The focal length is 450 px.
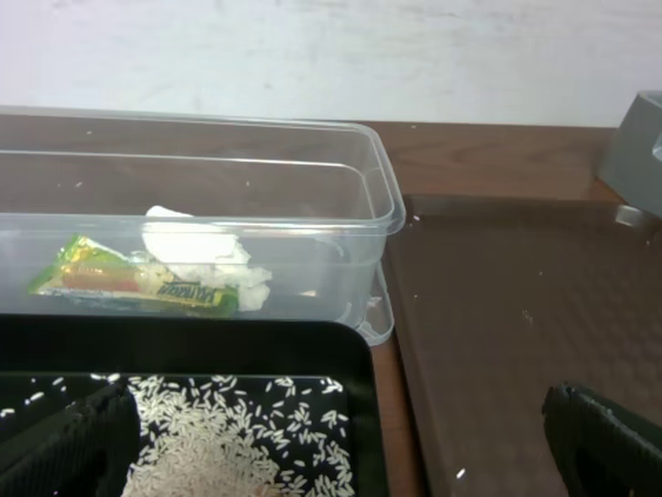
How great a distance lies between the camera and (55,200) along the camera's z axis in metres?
0.35

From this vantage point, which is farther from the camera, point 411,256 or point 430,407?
point 411,256

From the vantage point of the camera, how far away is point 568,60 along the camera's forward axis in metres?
0.58

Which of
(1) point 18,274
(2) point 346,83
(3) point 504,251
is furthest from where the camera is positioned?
(2) point 346,83

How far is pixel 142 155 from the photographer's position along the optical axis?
1.091 ft

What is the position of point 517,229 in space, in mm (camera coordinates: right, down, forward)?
(177, -18, 420)

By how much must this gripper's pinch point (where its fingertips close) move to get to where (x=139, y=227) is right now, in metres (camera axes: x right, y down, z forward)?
(-0.097, -0.045, 0.132)

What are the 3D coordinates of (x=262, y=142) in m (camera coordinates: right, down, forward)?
(-0.050, -0.078, 0.331)

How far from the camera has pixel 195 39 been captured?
510 mm

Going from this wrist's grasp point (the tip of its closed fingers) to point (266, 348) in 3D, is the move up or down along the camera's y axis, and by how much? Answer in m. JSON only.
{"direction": "down", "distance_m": 0.024}

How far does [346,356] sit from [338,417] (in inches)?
1.34

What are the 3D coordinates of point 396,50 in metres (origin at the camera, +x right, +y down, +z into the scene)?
(0.081, -0.243, 0.547)

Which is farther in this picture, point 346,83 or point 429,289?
point 346,83

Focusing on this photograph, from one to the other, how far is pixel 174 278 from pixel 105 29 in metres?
0.38

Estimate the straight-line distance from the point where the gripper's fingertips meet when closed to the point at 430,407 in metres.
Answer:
0.19

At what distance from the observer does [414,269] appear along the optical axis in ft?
1.19

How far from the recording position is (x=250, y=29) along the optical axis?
1.681 ft

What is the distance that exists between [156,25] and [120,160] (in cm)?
24.7

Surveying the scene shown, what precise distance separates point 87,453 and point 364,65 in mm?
547

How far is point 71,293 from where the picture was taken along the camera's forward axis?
0.850ft

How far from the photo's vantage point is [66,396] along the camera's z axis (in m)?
0.25

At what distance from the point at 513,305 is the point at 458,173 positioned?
8.38 inches

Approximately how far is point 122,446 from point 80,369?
19.9 centimetres

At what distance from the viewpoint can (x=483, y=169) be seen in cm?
52.0

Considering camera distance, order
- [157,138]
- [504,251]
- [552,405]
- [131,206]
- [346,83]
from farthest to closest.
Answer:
[346,83]
[504,251]
[131,206]
[157,138]
[552,405]

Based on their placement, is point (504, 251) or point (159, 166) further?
point (504, 251)

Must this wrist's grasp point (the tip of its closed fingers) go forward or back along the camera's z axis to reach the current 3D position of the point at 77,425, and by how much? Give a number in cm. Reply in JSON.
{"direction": "back", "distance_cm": 1.8}
